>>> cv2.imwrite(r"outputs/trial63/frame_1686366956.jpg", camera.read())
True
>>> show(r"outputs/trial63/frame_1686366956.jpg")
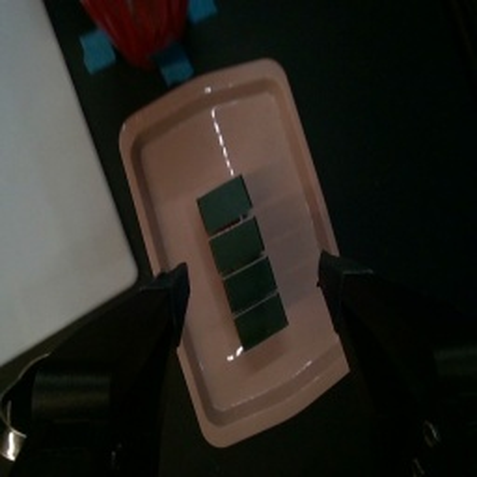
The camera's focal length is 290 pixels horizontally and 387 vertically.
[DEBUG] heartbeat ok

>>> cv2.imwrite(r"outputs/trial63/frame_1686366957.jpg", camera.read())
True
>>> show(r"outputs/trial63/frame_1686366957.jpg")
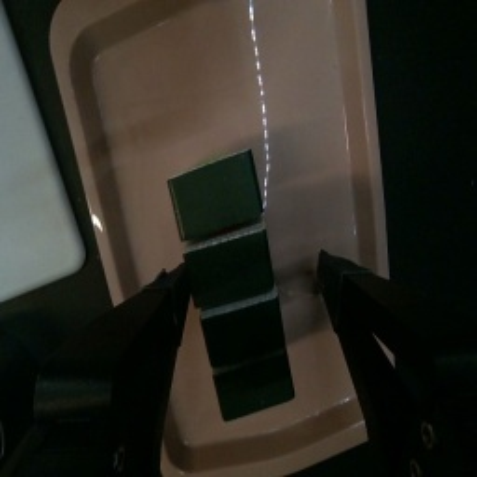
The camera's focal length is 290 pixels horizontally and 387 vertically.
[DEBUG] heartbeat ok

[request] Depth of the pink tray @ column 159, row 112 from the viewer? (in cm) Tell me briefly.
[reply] Maybe 15.5cm.
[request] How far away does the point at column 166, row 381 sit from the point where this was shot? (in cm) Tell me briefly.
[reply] Roughly 11.3cm from the viewpoint.
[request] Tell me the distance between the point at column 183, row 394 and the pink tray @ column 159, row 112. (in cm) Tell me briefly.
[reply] Straight line: 12.9cm.
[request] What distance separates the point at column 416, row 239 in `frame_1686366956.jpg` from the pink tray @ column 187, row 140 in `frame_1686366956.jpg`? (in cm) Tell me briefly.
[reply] Close to 22.9cm.
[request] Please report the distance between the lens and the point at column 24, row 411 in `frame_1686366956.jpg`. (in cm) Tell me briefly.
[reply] 22.7cm from the camera.
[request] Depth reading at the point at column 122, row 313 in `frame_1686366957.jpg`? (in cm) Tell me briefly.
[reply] It's about 9.6cm away.
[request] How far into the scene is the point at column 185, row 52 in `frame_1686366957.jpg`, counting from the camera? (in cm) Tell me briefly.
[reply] 15.0cm from the camera.
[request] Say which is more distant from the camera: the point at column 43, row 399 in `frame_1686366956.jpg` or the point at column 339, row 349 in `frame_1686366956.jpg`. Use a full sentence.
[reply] The point at column 339, row 349 in `frame_1686366956.jpg` is the farther one.
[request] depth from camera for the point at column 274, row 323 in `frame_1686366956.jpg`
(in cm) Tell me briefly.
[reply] Maybe 22.6cm.
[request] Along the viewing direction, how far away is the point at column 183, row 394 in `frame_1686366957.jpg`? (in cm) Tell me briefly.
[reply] Around 18.7cm.
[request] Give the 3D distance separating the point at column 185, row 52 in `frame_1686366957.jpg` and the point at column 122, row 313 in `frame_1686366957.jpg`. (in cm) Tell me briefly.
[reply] The distance is about 10.6cm.
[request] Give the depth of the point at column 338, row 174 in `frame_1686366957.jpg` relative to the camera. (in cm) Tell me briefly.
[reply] About 16.6cm.
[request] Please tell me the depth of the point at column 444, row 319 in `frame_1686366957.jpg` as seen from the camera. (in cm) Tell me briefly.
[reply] That's 8.1cm.
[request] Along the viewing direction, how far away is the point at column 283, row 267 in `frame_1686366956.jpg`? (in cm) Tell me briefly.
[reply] About 25.8cm from the camera.
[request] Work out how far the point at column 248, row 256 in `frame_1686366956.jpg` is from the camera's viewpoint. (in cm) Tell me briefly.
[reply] About 22.9cm from the camera.
